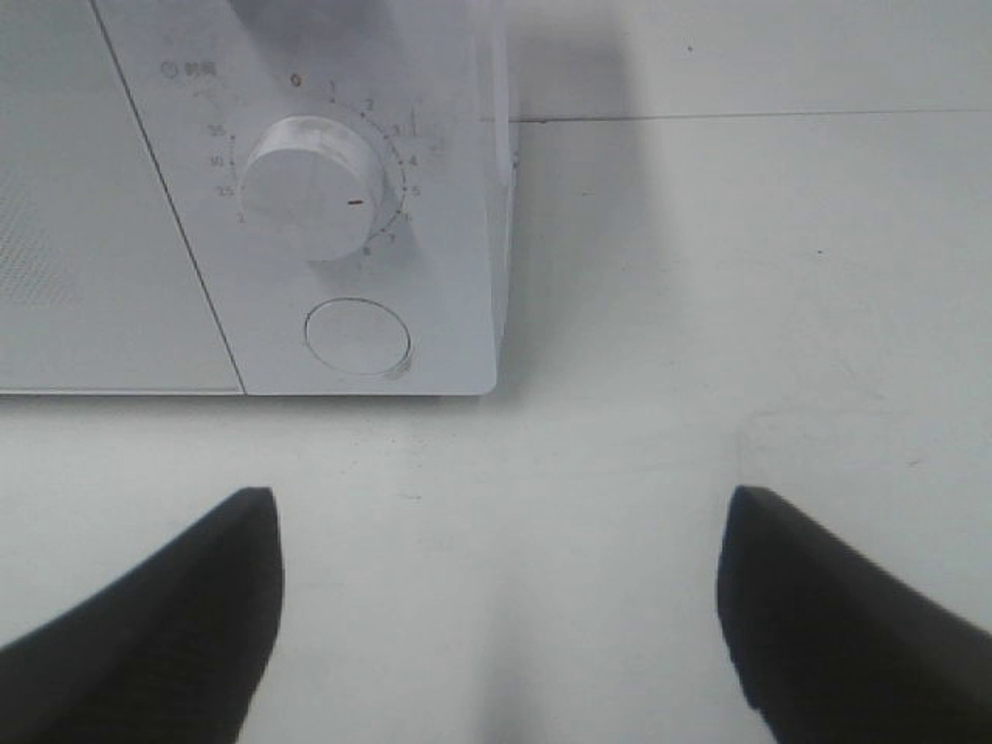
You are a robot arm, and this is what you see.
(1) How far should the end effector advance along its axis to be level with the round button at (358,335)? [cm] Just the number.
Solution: 14.5
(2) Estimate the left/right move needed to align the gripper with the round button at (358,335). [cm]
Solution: left: 4.4
